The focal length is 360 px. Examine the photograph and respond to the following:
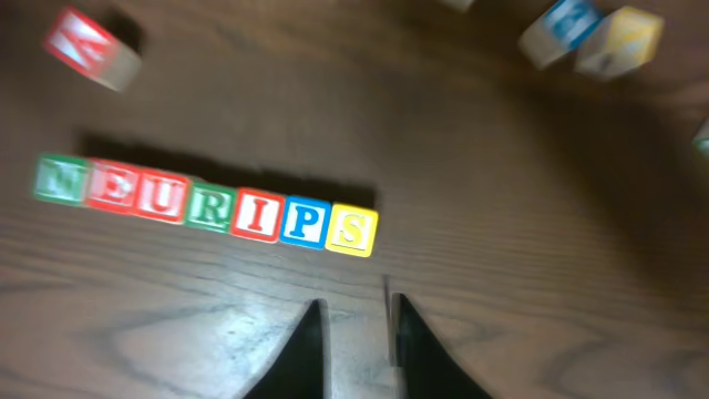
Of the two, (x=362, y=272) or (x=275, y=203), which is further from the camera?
(x=362, y=272)

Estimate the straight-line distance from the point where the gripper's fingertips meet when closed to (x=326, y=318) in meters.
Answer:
0.17

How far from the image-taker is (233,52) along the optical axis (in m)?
0.25

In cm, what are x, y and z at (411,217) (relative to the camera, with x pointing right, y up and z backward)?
(4.4, -1.4, -26.0)

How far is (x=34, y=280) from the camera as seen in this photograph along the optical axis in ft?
0.80

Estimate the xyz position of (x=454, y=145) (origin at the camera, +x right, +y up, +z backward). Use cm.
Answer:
(7.5, 3.8, -26.1)

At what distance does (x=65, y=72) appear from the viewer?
24.1 centimetres

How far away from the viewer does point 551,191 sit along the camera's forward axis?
0.877 feet

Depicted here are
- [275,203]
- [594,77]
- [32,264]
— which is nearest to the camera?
[275,203]

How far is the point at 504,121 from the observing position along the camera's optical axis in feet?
0.86

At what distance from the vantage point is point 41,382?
247 millimetres

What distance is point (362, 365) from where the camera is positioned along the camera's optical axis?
26.2 cm

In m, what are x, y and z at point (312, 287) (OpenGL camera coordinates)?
(-0.027, -0.064, -0.257)

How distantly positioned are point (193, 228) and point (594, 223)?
0.29 meters

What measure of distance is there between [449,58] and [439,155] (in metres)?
0.07

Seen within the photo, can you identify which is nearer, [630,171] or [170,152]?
[170,152]

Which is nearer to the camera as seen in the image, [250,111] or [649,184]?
[250,111]

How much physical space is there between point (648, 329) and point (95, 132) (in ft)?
1.42

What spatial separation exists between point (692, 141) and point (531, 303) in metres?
0.18

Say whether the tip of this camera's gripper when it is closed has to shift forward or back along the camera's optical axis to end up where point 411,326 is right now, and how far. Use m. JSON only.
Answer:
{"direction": "back", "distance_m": 0.017}

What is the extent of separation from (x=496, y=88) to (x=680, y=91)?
145 mm

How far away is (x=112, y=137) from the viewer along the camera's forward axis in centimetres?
24.4

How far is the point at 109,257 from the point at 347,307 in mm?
169

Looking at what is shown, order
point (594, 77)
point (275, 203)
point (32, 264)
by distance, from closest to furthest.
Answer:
point (275, 203)
point (32, 264)
point (594, 77)

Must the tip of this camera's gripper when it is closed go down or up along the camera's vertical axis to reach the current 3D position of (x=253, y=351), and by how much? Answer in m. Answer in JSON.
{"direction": "down", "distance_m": 0.075}

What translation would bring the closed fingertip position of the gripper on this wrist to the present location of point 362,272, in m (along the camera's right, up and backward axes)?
(0.009, -0.019, -0.164)

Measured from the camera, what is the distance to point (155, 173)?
218mm
